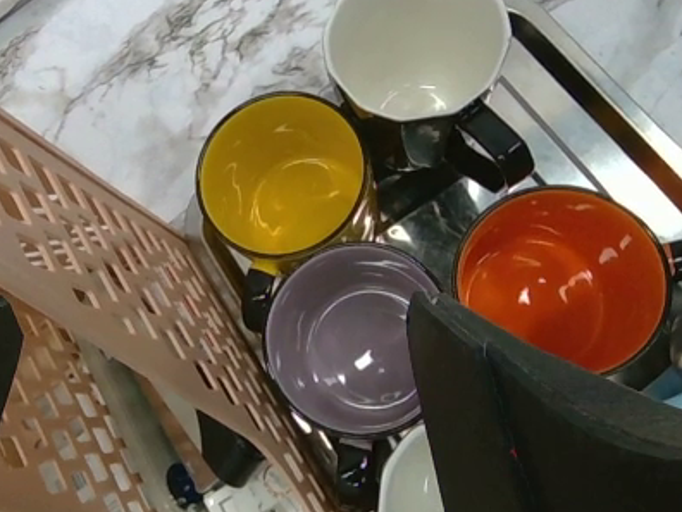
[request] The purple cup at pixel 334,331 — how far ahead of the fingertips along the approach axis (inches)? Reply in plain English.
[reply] In the gripper's forward direction, the gap from the tips to the purple cup at pixel 334,331 measures 4.7 inches.
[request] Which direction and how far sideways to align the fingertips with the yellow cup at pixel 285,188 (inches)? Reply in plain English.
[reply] Measured sideways from the fingers, the position of the yellow cup at pixel 285,188 is 1.3 inches to the right.
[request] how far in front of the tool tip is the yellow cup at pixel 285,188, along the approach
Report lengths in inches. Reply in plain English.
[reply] The remaining forward travel before the fingers are even with the yellow cup at pixel 285,188 is 7.9 inches.
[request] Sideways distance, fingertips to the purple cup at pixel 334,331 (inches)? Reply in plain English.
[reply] With respect to the gripper tips, the lateral displacement of the purple cup at pixel 334,331 is 2.4 inches to the right.
